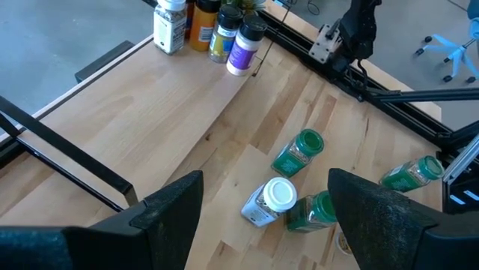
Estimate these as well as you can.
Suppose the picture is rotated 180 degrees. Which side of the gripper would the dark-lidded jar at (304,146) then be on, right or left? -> left
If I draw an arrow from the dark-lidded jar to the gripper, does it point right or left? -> left
